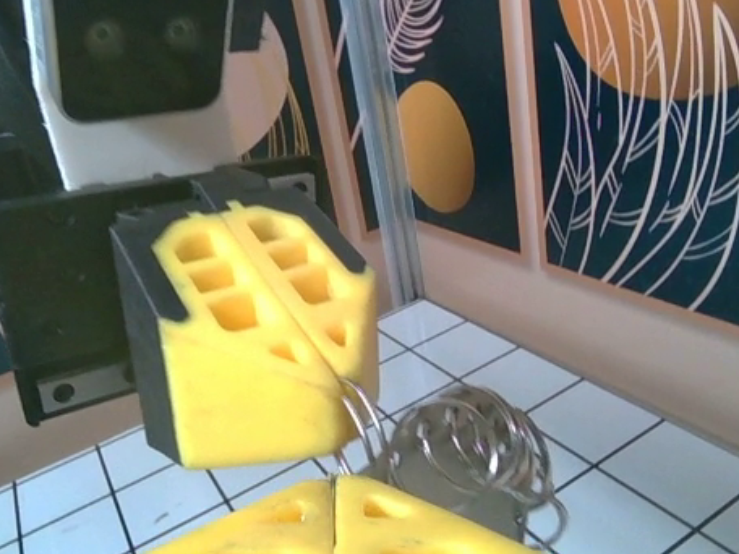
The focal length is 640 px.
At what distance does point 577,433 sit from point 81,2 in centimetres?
62.8

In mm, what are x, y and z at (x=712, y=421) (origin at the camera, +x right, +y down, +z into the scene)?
(325, 138, 630)

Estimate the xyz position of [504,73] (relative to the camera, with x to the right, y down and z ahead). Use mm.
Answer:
(145, -220, 705)

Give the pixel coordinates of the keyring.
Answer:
(475,451)

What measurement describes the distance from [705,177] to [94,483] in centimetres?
68.9

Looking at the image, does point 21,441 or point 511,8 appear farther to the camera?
point 21,441

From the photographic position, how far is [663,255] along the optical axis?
620 mm

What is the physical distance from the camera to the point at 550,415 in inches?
27.01

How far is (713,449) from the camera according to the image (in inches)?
23.84

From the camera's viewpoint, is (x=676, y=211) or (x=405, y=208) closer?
(x=676, y=211)

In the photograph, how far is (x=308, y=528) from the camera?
75 mm

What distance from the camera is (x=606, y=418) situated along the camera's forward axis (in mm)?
667

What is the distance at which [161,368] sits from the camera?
0.129 meters

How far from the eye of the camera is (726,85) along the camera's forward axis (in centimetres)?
51.5

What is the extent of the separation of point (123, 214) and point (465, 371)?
2.192ft

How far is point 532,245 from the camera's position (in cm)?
76.8

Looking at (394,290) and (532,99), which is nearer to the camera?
(532,99)

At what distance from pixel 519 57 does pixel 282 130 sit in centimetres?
32.4
